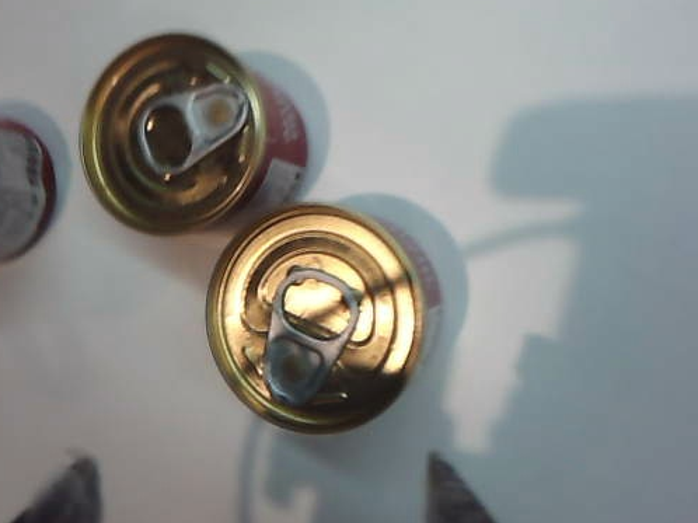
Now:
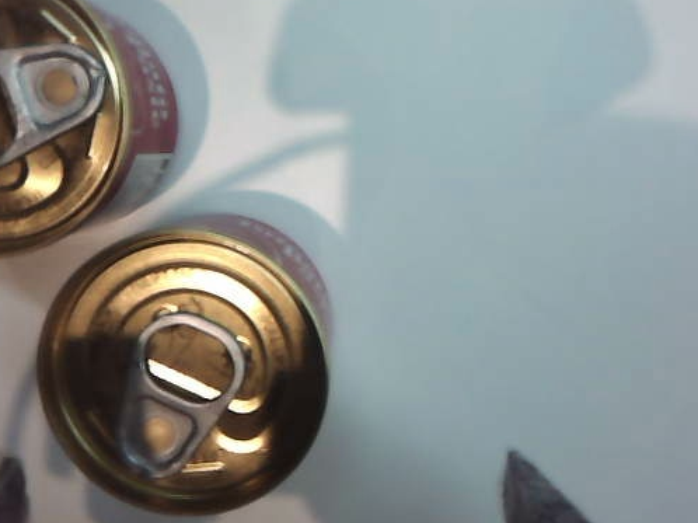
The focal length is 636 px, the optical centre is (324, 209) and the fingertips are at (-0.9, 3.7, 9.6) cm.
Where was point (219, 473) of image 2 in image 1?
[340, 402]
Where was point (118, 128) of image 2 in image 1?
[256, 137]
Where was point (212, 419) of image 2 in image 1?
[334, 355]
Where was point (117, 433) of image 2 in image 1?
[264, 368]
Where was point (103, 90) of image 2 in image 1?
[246, 112]
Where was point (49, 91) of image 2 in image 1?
[212, 116]
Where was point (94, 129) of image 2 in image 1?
[242, 141]
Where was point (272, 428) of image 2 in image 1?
[380, 365]
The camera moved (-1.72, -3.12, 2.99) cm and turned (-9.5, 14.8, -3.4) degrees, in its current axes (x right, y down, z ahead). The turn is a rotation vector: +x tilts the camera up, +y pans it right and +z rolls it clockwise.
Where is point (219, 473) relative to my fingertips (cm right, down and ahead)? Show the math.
Match in image 1: (340, 402)
Lens distortion: small
Without the rotation = (340, 402) rotated by (9.5, -14.8, 3.4) degrees = (167, 290)
Shift in y = 290 - 473 = -183 px
Pixels from centre = 290 - 209 = 81 px
Depth = (focal length * move down - pixels from centre * move ahead) / shift = (636 * (-3.12) - 81 * 2.99) / (-183) = (-1984.32 - 242.19) / (-183) = -2226.51 / (-183) = 12.2 cm
Right of the camera = (x - centre x) * depth / focal length = (219 - 324) * 12.2 / 636 = -2.0 cm
Down from the camera = (y - centre y) * depth / focal length = (473 - 209) * 12.2 / 636 = 5.1 cm
Offset = (right, down, depth) - fingertips = (-2.0, 5.1, 12.2) - (-0.9, 3.7, 9.6) = (-1.1, 1.4, 2.6) cm
If I closed now, would that point be between the fingertips? no
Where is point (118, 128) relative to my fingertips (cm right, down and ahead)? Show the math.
Match in image 1: (256, 137)
Lens distortion: small
Without the rotation = (256, 137) rotated by (9.5, -14.8, 3.4) degrees = (83, 9)
Shift in y = 9 - 128 = -119 px
Pixels from centre = 9 - 209 = -200 px
Depth = (focal length * move down - pixels from centre * move ahead) / shift = (636 * (-3.12) - (-200) * 2.99) / (-119) = (-1984.32 - (-598)) / (-119) = -1386.32 / (-119) = 11.6 cm
Right of the camera = (x - centre x) * depth / focal length = (118 - 324) * 11.6 / 636 = -3.8 cm
Down from the camera = (y - centre y) * depth / focal length = (128 - 209) * 11.6 / 636 = -1.5 cm
Offset = (right, down, depth) - fingertips = (-3.8, -1.5, 11.6) - (-0.9, 3.7, 9.6) = (-2.9, -5.2, 2.0) cm
If I closed now, would that point be between the fingertips? no
